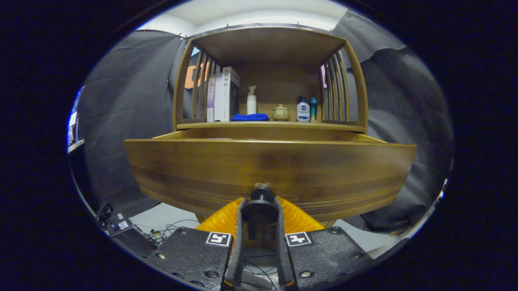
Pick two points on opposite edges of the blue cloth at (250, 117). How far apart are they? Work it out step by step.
Real span: about 14.2 cm
Edge pixels: (232, 117), (268, 117)
Apparent span = 268 - 232 = 36 px
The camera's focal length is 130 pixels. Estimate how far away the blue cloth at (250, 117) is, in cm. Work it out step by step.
Distance = focal length * real span / apparent span = 130 * 14.2 / 36 = 51.3 cm
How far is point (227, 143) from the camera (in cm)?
13.2
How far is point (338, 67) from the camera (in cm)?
36.3
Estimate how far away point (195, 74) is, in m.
0.371
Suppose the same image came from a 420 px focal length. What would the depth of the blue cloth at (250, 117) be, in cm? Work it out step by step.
Distance = focal length * real span / apparent span = 420 * 14.2 / 36 = 165.7 cm
